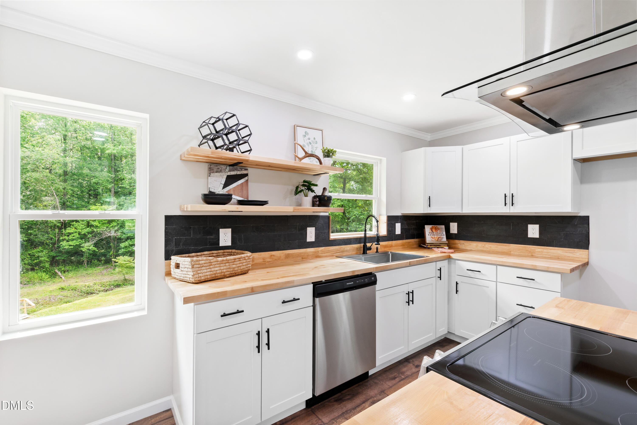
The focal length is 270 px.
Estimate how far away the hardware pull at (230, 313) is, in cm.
146.8
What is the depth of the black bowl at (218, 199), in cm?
185.7
